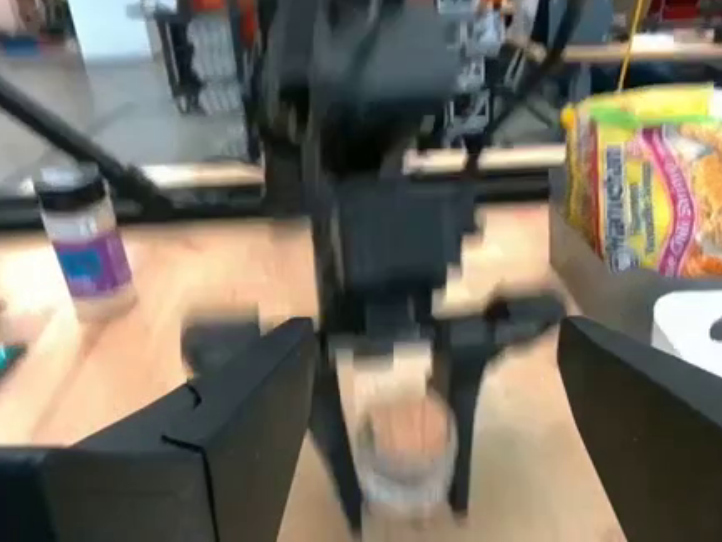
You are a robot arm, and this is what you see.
Estimate the straight-line distance from the gripper tips to the food packet near (656, 165).
[a] 7.2 inches
[b] 3.6 inches
[c] 14.1 inches
[d] 1.9 inches
[c]

Quick one: lateral offset from the jaws to the teal-handled utensil?
[a] 10.9 inches to the right
[b] 10.9 inches to the left
[b]

What's the vertical misalignment between the gripper heading and the teal-handled utensil, seen in the wrist cam?
[a] 5.9 inches up
[b] 5.9 inches down
[b]

Is the teal-handled utensil beyond where the jaws end up after a 20 inches advance along their pointing direction?
[a] Yes
[b] No
[b]

